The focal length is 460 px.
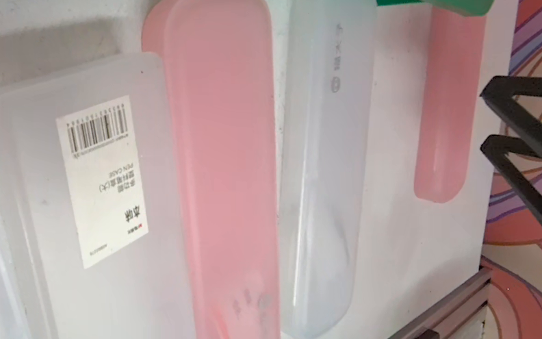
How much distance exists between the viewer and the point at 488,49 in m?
0.59

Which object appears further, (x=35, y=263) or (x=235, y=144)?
(x=235, y=144)

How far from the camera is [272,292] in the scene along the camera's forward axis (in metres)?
0.29

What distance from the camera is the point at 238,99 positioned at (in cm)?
23.2

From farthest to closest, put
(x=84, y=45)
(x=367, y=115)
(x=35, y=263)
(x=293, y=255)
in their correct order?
1. (x=367, y=115)
2. (x=293, y=255)
3. (x=84, y=45)
4. (x=35, y=263)

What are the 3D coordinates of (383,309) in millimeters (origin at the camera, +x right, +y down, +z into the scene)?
(91, 116, 476)

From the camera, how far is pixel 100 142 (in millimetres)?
156

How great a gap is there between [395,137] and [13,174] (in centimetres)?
35.0

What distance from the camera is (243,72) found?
0.759 ft

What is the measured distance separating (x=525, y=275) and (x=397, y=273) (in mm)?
324

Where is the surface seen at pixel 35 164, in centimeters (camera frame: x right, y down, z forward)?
(-7.6, -0.1, 13.7)

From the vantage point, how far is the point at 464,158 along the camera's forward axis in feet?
1.69

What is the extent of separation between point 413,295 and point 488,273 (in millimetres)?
259

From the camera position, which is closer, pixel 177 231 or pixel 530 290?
pixel 177 231

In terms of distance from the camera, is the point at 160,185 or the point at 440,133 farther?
the point at 440,133

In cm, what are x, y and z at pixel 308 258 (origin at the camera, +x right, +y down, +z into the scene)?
(1.9, 5.3, 32.4)

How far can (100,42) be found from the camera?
0.18 meters

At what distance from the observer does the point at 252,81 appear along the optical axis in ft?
0.78

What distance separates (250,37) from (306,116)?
8.7 cm

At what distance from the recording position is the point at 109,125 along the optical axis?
158mm

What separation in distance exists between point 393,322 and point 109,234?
0.39 meters

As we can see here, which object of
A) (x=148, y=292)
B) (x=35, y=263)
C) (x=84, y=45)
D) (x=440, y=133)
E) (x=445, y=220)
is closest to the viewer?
(x=35, y=263)

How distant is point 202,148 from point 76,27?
79 mm
